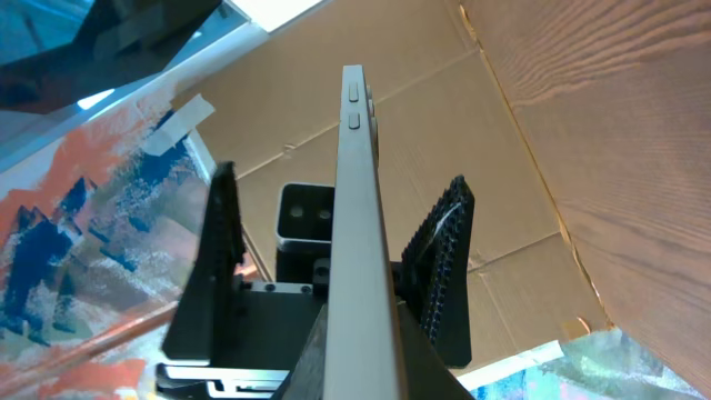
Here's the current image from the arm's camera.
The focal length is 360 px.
**Question:** Looking at this photo, is point <418, 43> farther from the camera than point <281, 233>? Return a boolean.
**Answer:** True

**Question:** Looking at this photo, is point <557, 59> farther from the camera than point <329, 46>? Return a boolean.
**Answer:** False

**Question:** Looking at this photo, is point <420, 307> farther from the camera than point <532, 337>? Return a boolean.
**Answer:** False

**Question:** Find the depth of point <426, 38>. In meters, please. Just the number.
**Answer:** 0.660

